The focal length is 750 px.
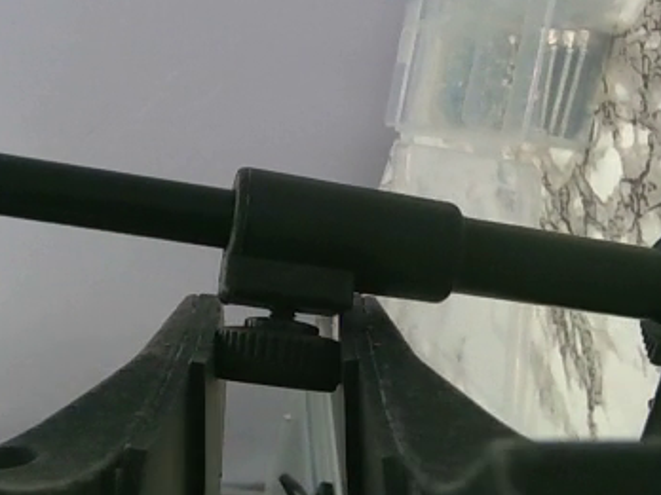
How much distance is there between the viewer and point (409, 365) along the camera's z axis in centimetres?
10.3

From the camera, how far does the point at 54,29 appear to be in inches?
23.14

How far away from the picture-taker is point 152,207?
0.123m

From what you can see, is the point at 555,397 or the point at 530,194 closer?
the point at 555,397

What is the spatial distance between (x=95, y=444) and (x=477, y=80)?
0.375 metres

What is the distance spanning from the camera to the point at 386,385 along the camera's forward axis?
0.094m

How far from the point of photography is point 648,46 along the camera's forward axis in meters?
0.286

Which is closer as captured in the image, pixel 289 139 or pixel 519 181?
pixel 519 181

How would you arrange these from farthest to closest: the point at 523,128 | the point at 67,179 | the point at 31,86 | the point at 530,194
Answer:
1. the point at 31,86
2. the point at 530,194
3. the point at 523,128
4. the point at 67,179

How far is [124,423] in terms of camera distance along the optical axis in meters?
0.083

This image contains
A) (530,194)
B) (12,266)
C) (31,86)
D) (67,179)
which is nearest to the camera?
(67,179)

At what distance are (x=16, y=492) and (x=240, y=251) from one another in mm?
82

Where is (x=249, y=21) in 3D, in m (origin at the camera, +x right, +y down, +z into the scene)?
(-0.065, -0.182, 0.591)

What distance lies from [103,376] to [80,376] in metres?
0.024

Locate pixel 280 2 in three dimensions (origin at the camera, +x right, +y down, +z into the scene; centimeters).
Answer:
(-4.0, -19.5, 58.4)

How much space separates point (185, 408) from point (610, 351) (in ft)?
0.746

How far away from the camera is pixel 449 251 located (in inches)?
5.24

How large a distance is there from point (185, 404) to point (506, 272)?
7.0cm

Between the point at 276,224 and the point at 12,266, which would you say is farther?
the point at 12,266

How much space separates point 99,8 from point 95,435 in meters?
0.566

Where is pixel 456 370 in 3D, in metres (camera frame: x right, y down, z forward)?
(0.070, 0.068, 0.420)

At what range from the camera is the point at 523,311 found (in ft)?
1.163

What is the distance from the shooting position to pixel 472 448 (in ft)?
0.241
